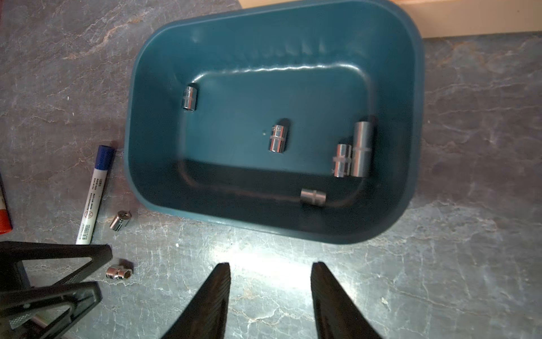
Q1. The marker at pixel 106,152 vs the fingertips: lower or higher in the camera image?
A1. higher

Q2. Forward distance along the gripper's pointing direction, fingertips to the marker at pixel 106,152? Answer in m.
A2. 0.186 m

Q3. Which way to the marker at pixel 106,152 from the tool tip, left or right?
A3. left

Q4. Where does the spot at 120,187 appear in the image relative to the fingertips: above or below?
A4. above

